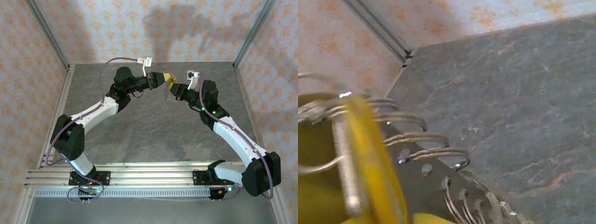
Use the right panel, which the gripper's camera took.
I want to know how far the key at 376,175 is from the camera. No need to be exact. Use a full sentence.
The distance from the camera to the key at 376,175 is 0.08 meters.
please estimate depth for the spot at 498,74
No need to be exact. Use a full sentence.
Relative to the camera, the spot at 498,74 sits at a depth of 0.62 meters.
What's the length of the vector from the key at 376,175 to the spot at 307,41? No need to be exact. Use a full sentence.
The distance from the key at 376,175 to the spot at 307,41 is 0.77 meters.
